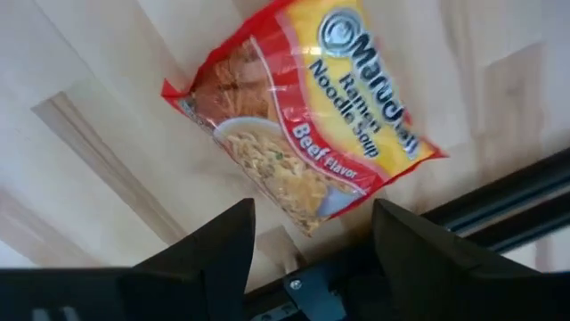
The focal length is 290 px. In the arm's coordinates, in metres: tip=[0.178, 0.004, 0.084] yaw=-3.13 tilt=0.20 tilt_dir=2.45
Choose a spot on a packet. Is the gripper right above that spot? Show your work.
Packet: pixel (289, 97)
Where the gripper would land: (290, 145)
Offset right in the image ~ 0.000 m
Offset up in the image ~ 0.027 m
Image right, in the arm's axes = (cos(yaw), sin(yaw)) = (cos(-3.13), sin(-3.13)) = (-1.000, -0.012)
Image up, in the arm's axes = (-sin(yaw), cos(yaw)) = (0.012, -1.000)
Move = offset right * image right + offset up * image up = 0.000 * (-1.000, -0.012) + 0.027 * (0.012, -1.000) = (0.000, -0.027) m
Target = tip + move = (0.178, 0.004) + (0.000, -0.027) = (0.178, -0.023) m
Distance to move = sqrt(0.000**2 + (-0.027)**2) = 0.027 m
Lined up (within 0.02 m)? 0.027 >= 0.02, so no
